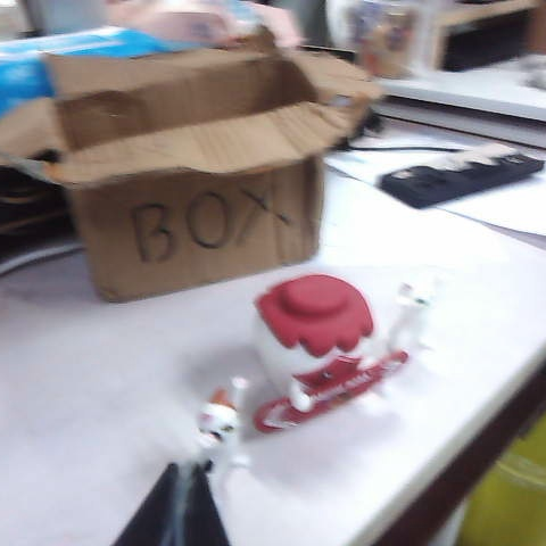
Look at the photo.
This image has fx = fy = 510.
Q1. Is the doll seen at (314,329) found on the right side of the jaws from the camera's view? Answer yes or no.
A1. yes

Q2. Gripper aimed at the paper box seen at (193,193), within 3 centimetres? Answer yes or no.
A2. no

Q3. How far in front of the end effector tip, along its axis, is the paper box seen at (193,193)? Use cm. Number only.
A3. 29.4

Q4. how far forward along the gripper's pointing direction is the doll seen at (314,329) relative to the finger tips
Use cm. Number only.
A4. 15.1

